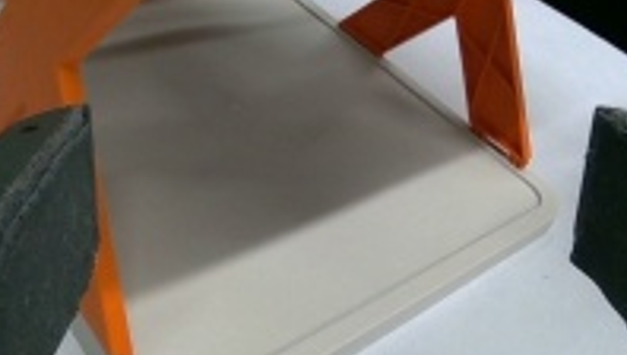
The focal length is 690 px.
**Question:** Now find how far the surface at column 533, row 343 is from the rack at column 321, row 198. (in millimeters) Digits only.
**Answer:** 102

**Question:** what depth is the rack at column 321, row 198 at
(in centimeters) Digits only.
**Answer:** 29.9

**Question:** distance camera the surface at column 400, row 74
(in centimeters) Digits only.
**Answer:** 39.9

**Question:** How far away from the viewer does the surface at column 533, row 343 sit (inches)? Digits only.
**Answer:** 11.3

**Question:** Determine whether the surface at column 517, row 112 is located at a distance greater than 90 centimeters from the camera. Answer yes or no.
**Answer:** No

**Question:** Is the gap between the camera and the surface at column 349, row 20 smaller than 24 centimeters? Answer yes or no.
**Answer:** No

